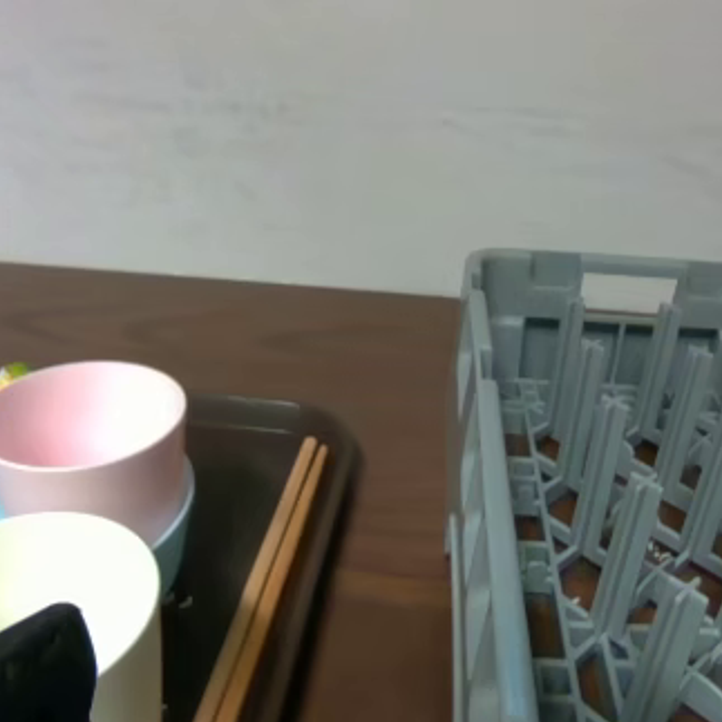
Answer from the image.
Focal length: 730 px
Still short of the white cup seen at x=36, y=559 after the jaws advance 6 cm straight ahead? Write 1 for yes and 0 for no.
1

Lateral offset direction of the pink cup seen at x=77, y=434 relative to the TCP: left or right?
Left, no doubt.

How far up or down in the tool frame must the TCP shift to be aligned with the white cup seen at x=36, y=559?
You'd move 2.8 in down.

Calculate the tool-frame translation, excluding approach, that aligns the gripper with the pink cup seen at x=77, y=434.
Move 5.9 in left and 2.7 in down.

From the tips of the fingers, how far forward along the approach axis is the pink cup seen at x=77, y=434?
Something like 7.7 in.

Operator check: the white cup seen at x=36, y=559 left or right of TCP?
Left!

